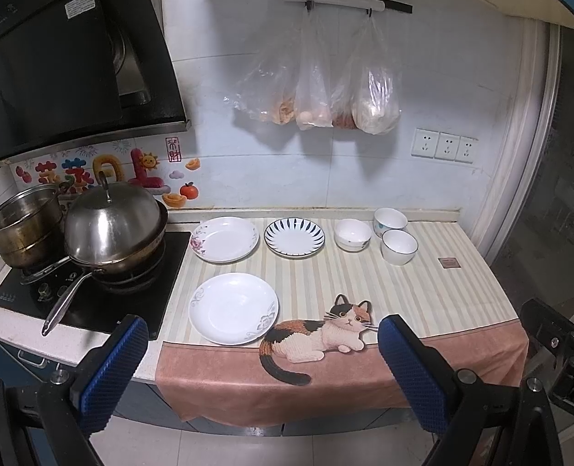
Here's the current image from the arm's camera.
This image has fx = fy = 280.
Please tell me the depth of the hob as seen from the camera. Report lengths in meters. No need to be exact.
It's roughly 0.63 meters from the lens.

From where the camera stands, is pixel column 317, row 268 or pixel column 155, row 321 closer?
Looks like pixel column 155, row 321.

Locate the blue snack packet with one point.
The camera can't see the blue snack packet from here.

